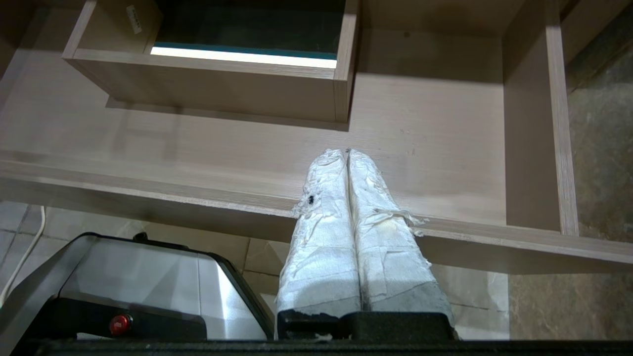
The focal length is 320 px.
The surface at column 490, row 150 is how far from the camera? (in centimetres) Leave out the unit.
50.5
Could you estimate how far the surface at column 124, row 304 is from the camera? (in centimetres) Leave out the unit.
48.4
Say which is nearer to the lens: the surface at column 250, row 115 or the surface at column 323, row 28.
surface at column 250, row 115
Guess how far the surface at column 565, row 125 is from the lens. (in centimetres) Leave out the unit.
39.3
